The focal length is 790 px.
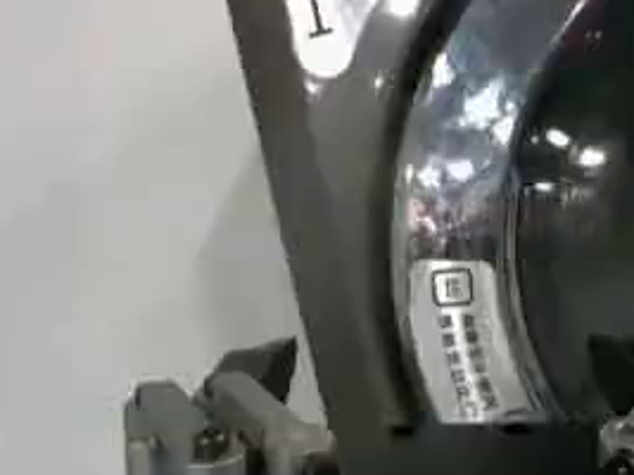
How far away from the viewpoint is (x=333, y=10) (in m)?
0.488

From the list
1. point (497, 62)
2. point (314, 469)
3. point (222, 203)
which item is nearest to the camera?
point (314, 469)

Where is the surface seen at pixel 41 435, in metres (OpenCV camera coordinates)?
(-0.438, 0.316, 1.359)

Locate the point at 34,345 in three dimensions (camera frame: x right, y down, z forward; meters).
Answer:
(-0.453, 0.171, 1.356)

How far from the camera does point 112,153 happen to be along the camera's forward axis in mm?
1320

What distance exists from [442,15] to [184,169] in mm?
883

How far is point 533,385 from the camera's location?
17.96 inches

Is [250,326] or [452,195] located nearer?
[452,195]

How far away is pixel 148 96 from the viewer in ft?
4.283

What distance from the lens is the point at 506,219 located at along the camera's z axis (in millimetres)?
448

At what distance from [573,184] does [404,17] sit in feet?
0.485

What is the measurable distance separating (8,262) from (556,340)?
3.609 ft

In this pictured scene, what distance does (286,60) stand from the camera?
0.504 meters

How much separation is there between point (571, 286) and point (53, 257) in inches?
41.19

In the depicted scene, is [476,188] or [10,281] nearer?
[476,188]

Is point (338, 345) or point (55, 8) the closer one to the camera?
point (338, 345)

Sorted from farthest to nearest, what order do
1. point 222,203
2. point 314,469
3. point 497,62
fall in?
point 222,203 → point 497,62 → point 314,469

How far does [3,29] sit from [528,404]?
3.890 ft

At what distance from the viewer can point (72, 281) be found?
52.80 inches

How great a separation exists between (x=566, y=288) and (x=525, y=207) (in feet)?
0.201

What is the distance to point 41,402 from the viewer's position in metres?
1.357

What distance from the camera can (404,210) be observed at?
0.468 m

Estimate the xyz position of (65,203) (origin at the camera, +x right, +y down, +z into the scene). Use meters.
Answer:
(-0.406, -0.060, 1.338)
